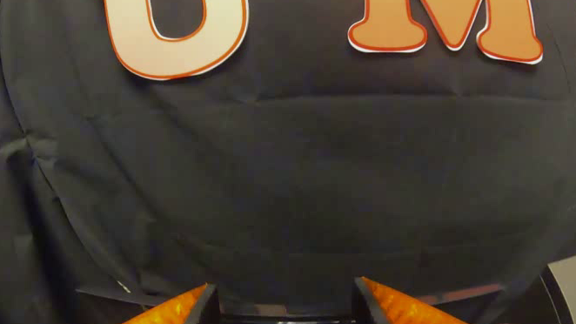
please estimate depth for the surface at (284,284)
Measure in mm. 567
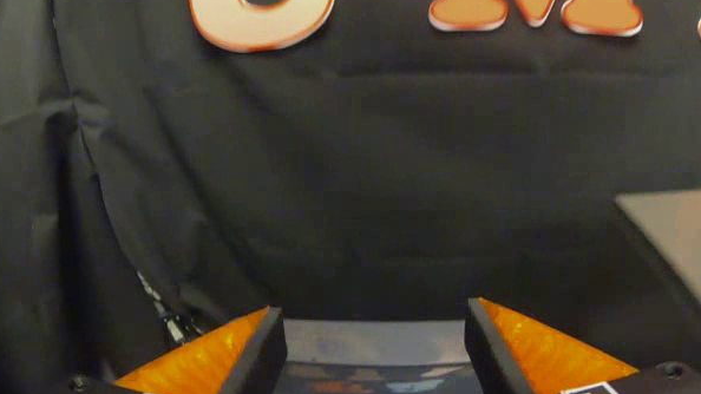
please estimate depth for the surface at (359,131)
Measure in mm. 505
